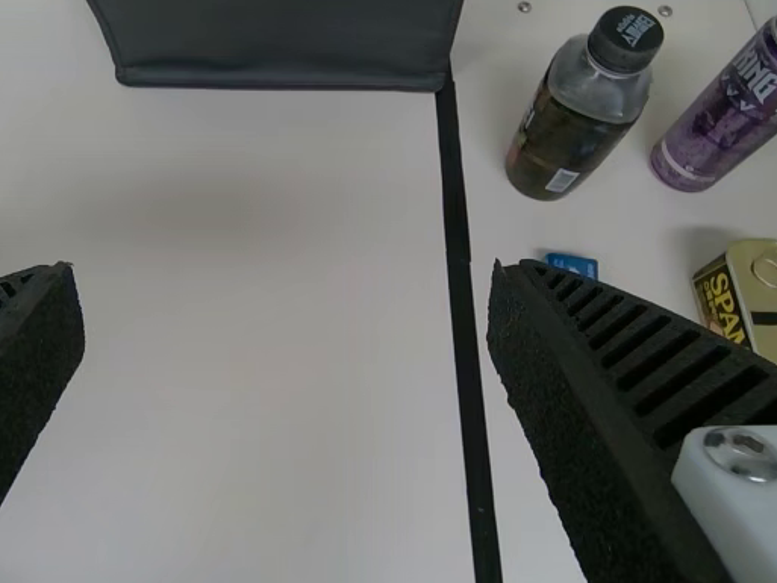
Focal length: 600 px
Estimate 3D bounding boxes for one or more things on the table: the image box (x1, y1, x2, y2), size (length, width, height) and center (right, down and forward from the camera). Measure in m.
- plastic bottle: [506, 6, 663, 200]; [0.063, 0.052, 0.167]; [0.132, -0.121, 0.436] m

